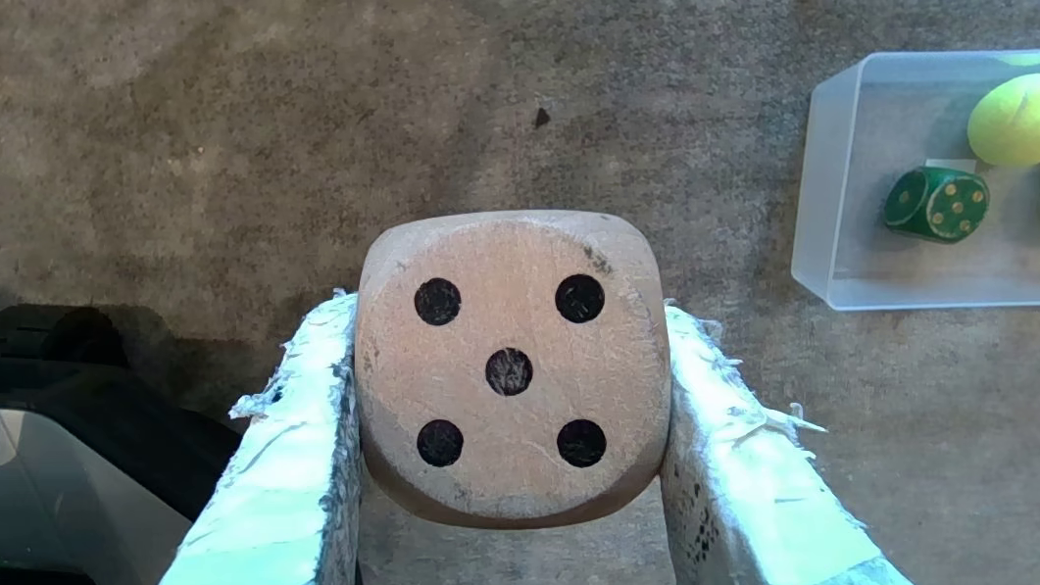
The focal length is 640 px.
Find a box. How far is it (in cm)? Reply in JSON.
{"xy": [890, 109], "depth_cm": 51.7}
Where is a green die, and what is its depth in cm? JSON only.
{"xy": [938, 199], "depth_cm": 48.8}
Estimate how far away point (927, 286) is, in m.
0.56
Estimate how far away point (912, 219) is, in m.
0.50
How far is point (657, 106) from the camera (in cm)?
51.8
